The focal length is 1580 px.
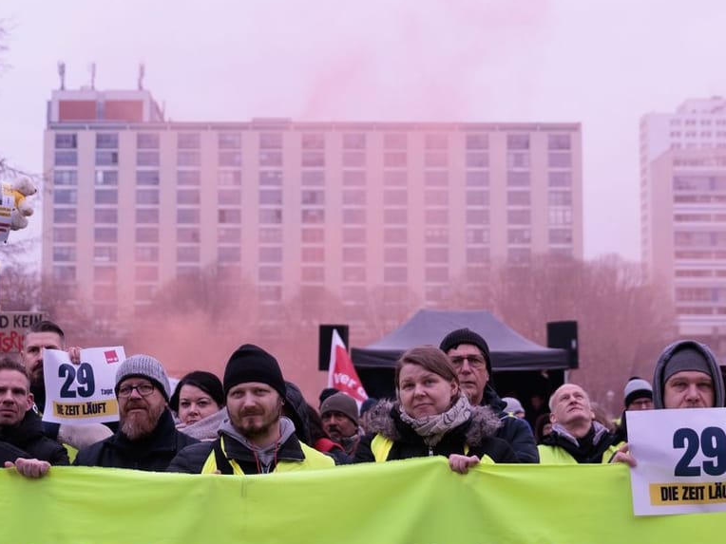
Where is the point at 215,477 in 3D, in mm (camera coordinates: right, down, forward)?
(-497, 689, 5299)

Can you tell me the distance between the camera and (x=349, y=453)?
9717mm

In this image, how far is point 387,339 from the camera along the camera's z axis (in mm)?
21476

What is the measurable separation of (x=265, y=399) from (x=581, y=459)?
3.08 m

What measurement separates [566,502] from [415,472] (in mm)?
509

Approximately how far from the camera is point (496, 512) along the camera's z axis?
5.30m

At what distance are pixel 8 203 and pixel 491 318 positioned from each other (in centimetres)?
1015

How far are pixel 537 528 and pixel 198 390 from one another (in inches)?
109

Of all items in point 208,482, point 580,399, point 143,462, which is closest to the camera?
point 208,482

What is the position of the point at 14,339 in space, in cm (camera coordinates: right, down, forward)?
(-239, 46, 1076)

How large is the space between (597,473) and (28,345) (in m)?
4.82

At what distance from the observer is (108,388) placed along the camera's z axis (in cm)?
857

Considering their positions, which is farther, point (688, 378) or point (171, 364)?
point (171, 364)

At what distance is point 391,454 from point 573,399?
322 centimetres

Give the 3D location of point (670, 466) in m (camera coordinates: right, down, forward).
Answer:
(1.01, 0.64, 5.27)

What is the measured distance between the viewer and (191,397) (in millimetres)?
7644

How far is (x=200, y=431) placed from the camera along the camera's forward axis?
7.22 m

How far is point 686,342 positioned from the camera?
6376 mm

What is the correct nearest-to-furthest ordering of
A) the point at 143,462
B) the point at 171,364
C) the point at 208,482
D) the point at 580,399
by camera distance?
1. the point at 208,482
2. the point at 143,462
3. the point at 580,399
4. the point at 171,364

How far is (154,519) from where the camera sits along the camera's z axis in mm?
5291

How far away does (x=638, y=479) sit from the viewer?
528 cm

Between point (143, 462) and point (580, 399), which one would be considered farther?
point (580, 399)
